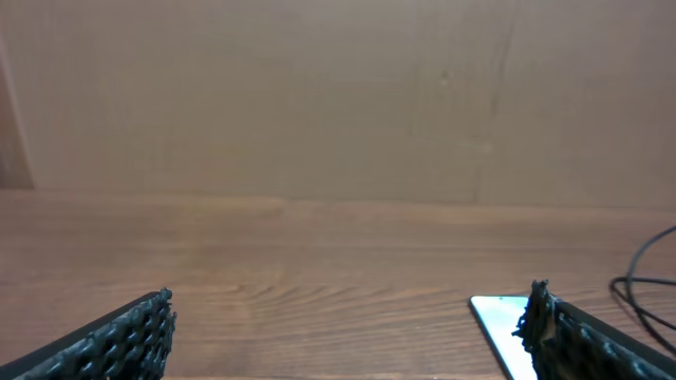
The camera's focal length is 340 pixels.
the phone horizontal offset from tool tip (cm) = 17.7 to the right
axial distance tip to the phone (cm) = 20.9
